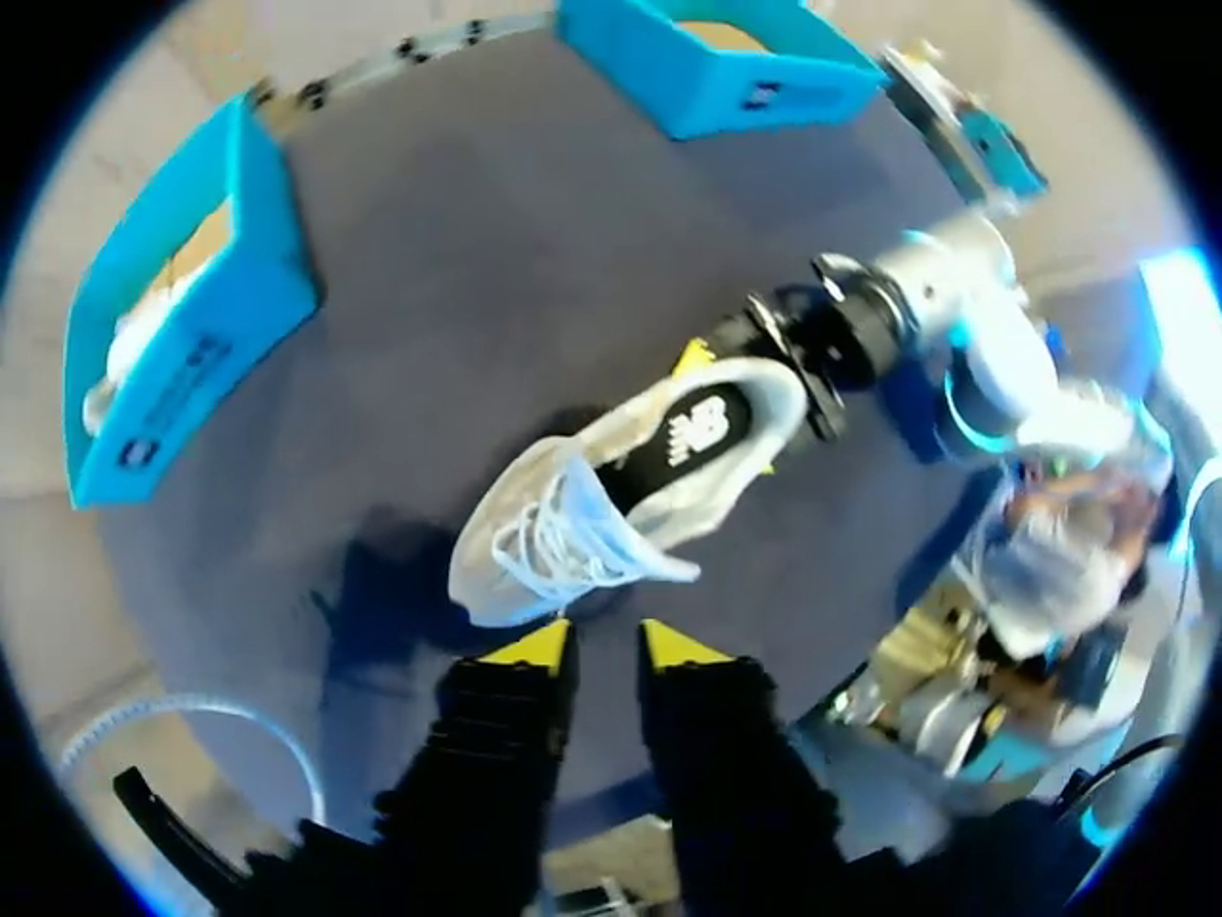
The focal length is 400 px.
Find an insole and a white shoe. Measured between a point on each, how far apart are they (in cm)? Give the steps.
Insole: at (707, 421), depth ≈ 30.3 cm
White shoe: at (587, 514), depth ≈ 22.9 cm
Difference in the image plane ≈ 10.8 cm
Depth difference = 30.3 - 22.9 = 7.4 cm
Distance = √(difference in the image plane² + depth difference²) = √(10.8² + 7.4²) = 13.1 cm
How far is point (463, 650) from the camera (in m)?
0.32
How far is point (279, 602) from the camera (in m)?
0.29
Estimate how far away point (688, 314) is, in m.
0.34
